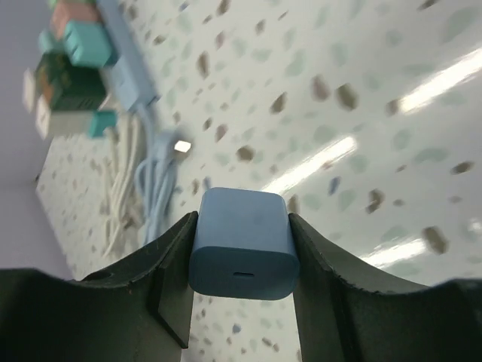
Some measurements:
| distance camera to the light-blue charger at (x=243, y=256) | 11 cm |
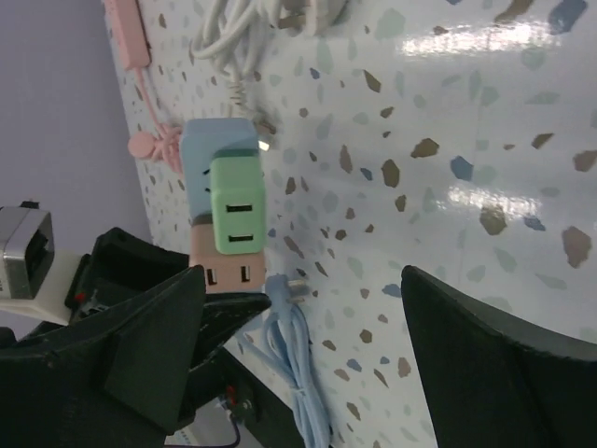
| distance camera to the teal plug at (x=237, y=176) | 18 cm |
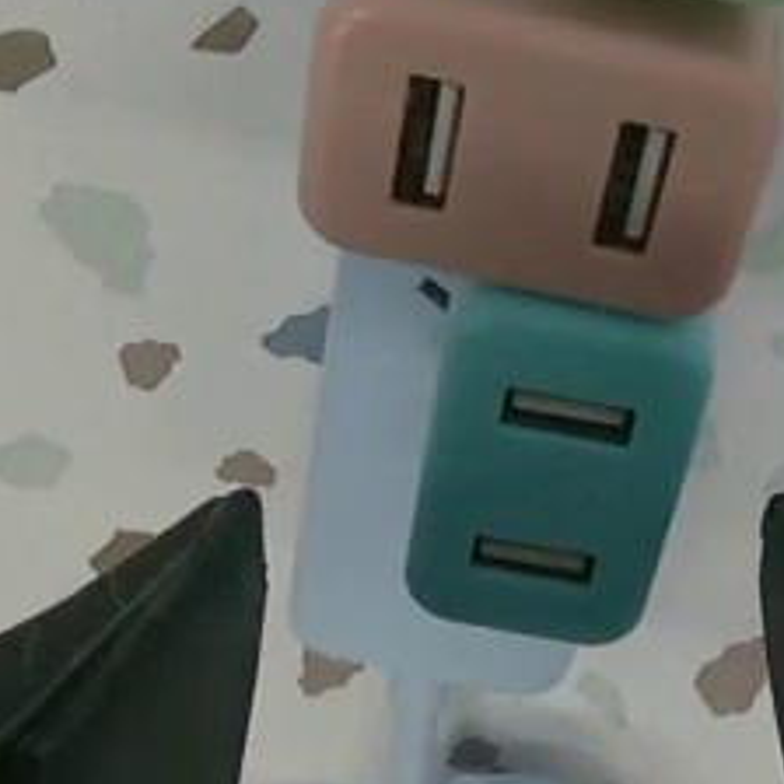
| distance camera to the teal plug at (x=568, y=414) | 13 cm |
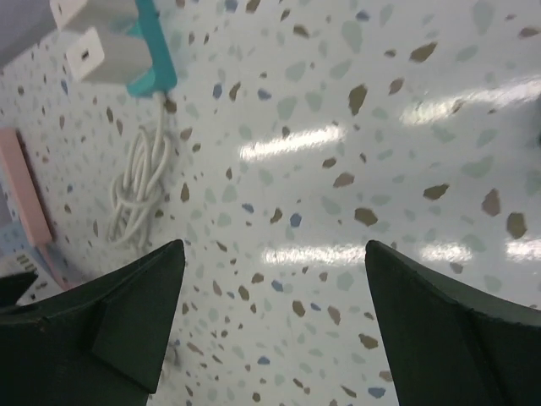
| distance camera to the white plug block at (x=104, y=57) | 29 cm |
